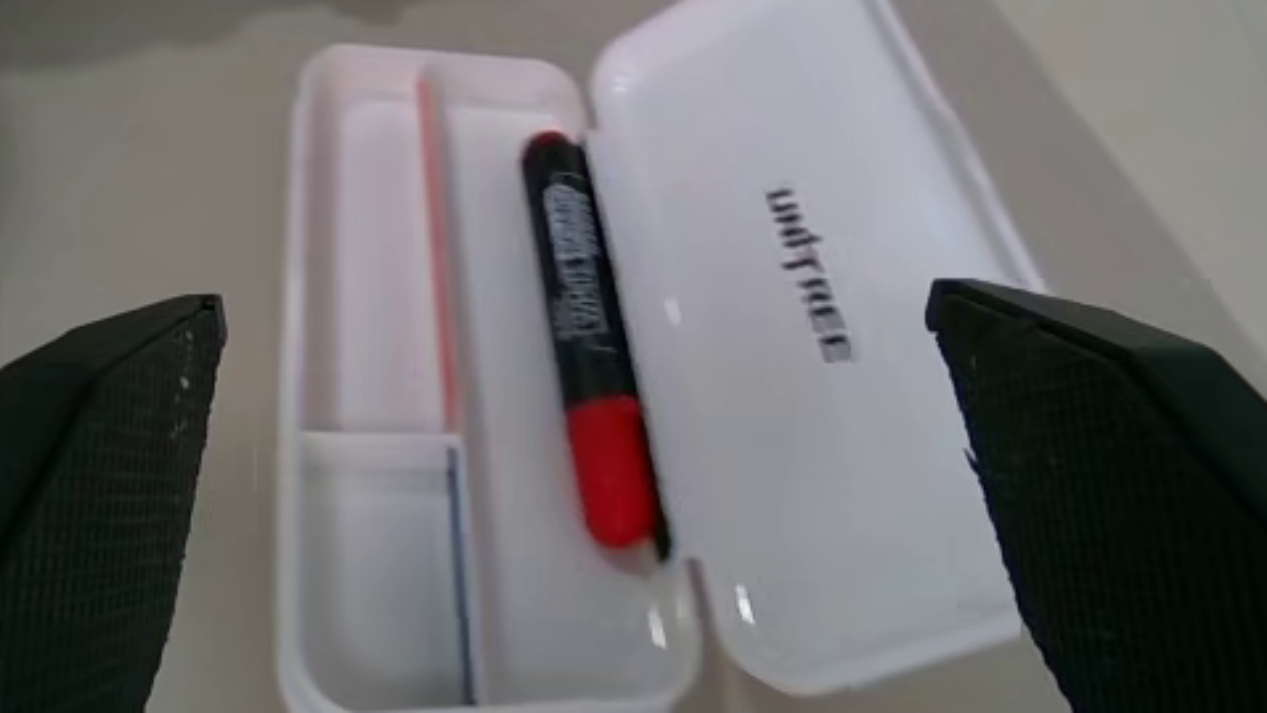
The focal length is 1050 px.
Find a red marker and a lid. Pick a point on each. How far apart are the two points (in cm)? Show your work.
Red marker: pixel (592, 348), depth: about 25.6 cm
Lid: pixel (791, 181), depth: about 26.7 cm
Gap across the image: about 6.6 cm
Depth gap = 26.7 - 25.6 = 1.1 cm
Distance = sqrt(gap across the image^2 + depth gap^2) = sqrt(6.6^2 + 1.1^2) = 6.7 cm
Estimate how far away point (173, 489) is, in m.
0.09
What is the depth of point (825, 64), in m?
0.28
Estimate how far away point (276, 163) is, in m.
0.31
